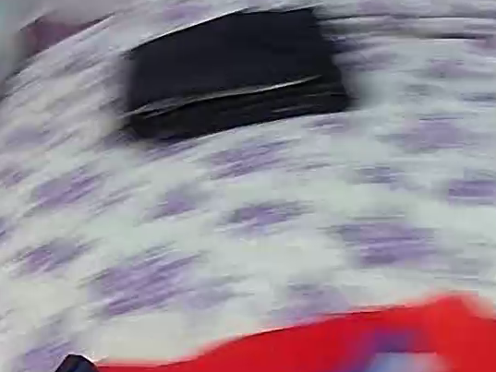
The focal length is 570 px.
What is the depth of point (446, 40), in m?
0.682
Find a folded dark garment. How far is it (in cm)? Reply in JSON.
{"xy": [236, 72], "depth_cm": 56.8}
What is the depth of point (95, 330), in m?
0.309
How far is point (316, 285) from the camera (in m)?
0.323
